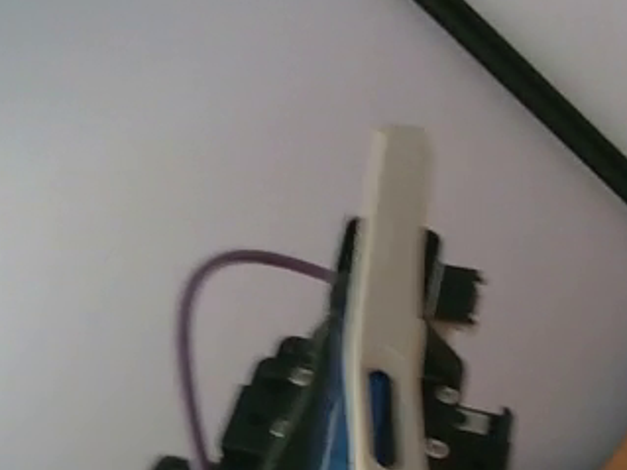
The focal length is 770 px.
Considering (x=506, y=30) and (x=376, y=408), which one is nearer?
(x=376, y=408)

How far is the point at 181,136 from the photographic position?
2.688ft

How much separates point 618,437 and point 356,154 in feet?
1.442

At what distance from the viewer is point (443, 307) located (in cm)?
30.9

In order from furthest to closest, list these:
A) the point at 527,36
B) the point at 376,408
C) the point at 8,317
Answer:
the point at 527,36, the point at 8,317, the point at 376,408

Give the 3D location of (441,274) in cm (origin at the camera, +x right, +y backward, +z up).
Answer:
(5.2, -31.2, -1.6)

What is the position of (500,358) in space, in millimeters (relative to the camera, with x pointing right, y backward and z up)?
(209, -839, -138)

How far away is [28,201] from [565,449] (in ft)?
2.056

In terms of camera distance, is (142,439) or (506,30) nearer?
(142,439)

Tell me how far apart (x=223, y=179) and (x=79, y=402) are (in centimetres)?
26.5

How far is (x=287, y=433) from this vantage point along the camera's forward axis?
256 mm

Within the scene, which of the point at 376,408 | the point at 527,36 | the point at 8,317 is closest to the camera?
the point at 376,408

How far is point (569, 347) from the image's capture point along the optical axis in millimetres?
850

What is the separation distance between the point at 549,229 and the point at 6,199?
1.872ft

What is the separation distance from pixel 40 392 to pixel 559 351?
0.553m

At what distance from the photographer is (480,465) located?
0.266 m

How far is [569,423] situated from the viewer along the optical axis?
0.838 metres

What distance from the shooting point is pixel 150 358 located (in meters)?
0.788

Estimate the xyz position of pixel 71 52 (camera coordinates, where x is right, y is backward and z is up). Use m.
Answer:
(-0.237, -0.814, 0.178)

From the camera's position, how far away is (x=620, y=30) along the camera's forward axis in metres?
0.709

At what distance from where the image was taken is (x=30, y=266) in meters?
0.782

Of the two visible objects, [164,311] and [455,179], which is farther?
[455,179]

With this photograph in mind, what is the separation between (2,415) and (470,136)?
565 mm
